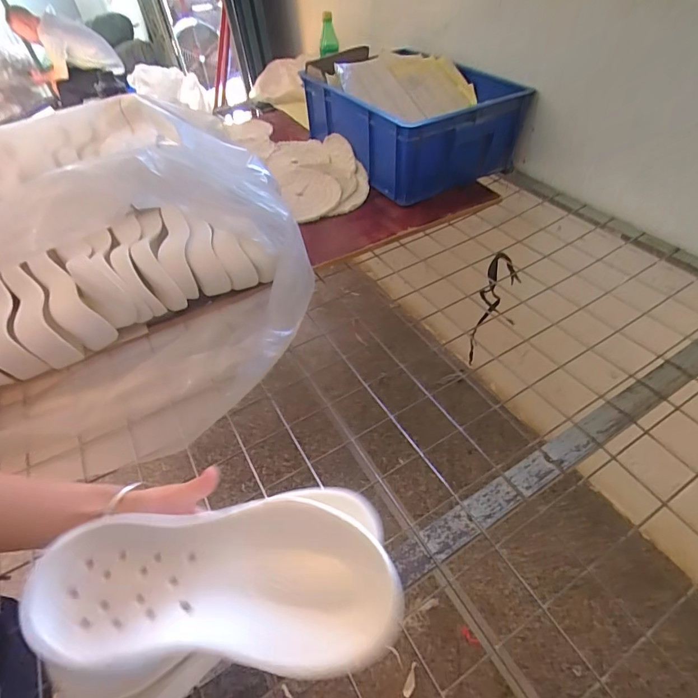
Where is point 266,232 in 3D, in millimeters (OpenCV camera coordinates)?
(-138, -196, 681)

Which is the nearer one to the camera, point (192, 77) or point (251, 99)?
point (192, 77)

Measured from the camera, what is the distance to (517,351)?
64.0cm

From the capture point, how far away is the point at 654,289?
2.286ft

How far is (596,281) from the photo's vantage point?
2.363ft

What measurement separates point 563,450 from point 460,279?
0.367 m

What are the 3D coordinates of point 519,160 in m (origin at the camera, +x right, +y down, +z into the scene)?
(0.404, -0.448, 0.960)

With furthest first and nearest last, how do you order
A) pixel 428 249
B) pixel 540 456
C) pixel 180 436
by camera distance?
pixel 428 249 → pixel 180 436 → pixel 540 456

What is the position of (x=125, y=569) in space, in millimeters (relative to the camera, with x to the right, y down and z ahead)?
(-175, 172, 316)

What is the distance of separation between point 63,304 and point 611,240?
3.213 ft

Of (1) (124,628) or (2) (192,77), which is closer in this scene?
(1) (124,628)

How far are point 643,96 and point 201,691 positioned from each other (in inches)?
43.13

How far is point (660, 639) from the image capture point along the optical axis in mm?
1001

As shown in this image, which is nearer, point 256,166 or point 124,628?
point 124,628

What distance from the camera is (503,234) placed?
849 mm

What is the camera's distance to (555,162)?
0.931 meters

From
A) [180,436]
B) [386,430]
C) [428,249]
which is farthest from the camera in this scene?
[386,430]

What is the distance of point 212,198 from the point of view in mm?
655

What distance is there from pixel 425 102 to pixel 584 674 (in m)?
1.431

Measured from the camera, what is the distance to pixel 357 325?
1.725m

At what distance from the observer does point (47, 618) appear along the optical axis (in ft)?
0.930

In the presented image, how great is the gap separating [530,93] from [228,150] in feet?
2.072

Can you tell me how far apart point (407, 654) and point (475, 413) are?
759mm
